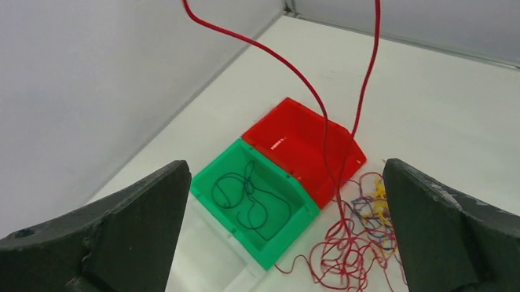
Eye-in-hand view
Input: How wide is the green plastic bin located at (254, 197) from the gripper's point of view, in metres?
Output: 0.119 metres
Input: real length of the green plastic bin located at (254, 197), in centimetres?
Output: 18.4 centimetres
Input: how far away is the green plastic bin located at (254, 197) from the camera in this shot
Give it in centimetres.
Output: 59.1 centimetres
